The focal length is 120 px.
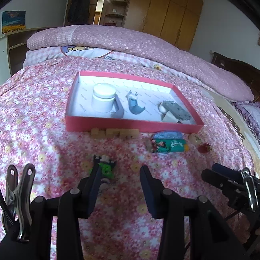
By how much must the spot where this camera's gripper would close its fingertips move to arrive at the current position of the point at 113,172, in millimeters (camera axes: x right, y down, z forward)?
(-10, 13, 22)

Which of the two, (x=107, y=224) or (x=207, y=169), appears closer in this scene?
(x=107, y=224)

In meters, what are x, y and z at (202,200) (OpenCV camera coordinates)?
(0.051, 0.046, 0.063)

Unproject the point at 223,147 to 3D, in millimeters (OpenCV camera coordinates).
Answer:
(264, 44, 268)

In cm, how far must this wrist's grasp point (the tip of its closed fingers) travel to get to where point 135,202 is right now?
4.8

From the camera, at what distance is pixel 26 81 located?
0.237m

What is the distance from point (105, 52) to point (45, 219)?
0.664 meters

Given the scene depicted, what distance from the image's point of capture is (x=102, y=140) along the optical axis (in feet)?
0.595

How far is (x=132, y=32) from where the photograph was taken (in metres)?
0.541

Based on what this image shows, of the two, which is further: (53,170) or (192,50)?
(192,50)

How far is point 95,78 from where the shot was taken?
28.3 centimetres

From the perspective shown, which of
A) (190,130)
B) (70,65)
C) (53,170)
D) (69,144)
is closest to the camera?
(53,170)

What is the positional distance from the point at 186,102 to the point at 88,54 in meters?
0.519

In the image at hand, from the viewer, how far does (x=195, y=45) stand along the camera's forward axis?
2031 millimetres

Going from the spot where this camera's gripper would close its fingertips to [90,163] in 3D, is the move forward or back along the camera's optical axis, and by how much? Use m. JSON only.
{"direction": "forward", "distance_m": 0.022}

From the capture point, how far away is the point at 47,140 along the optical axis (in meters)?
0.151

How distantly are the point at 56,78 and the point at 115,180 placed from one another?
0.292 metres

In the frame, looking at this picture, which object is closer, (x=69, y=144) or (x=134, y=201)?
(x=134, y=201)

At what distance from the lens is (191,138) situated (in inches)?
9.24

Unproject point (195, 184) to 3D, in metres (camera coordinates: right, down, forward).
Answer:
(0.112, 0.089, 0.169)

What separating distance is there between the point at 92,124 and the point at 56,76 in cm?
24.6

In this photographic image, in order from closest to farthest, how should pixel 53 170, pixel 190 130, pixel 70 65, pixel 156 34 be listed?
pixel 53 170 → pixel 190 130 → pixel 70 65 → pixel 156 34

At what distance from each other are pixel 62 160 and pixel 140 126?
0.128 m

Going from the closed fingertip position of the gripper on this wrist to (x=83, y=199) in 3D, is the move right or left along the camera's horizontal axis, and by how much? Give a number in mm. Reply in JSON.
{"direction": "left", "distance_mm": 18}

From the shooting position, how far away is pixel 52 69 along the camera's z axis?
0.309m

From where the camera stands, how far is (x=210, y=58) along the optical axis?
5.518 ft

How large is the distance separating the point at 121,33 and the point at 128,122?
2.000 feet
